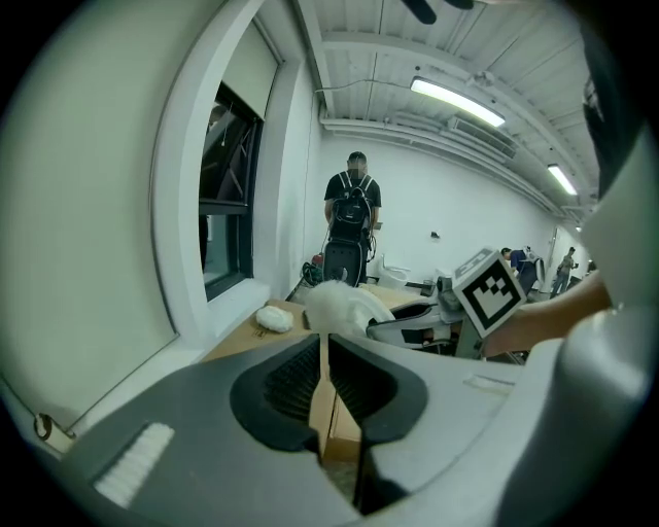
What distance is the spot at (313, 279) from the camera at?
242.6 cm.
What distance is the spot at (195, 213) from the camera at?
47.2 cm.
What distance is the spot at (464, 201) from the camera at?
225.5 cm.
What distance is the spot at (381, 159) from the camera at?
226.2 cm.
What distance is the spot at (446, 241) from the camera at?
248.5 cm.
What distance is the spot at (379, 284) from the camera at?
266.9 cm.
